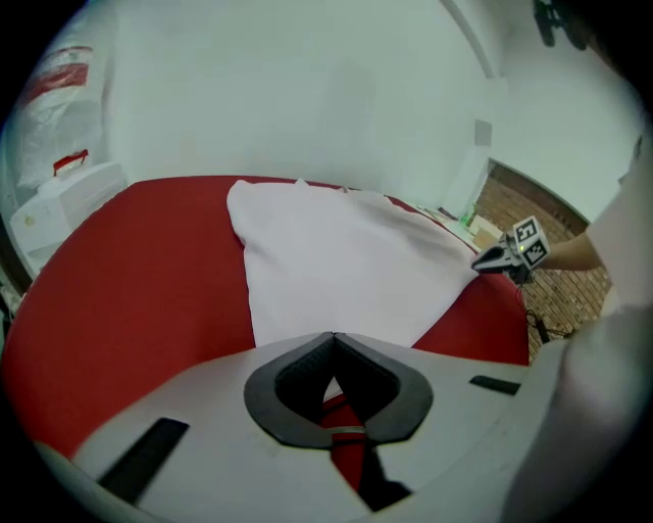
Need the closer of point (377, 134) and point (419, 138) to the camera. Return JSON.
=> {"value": "point (377, 134)"}
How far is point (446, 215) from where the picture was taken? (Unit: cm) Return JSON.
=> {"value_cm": 103}
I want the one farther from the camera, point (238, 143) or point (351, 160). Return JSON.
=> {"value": "point (351, 160)"}
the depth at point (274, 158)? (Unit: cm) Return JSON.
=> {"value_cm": 46}
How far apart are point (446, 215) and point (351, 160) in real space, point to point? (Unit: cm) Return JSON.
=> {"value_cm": 94}
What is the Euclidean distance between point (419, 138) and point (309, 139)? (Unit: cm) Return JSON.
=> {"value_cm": 63}
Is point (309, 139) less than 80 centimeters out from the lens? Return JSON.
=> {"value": true}
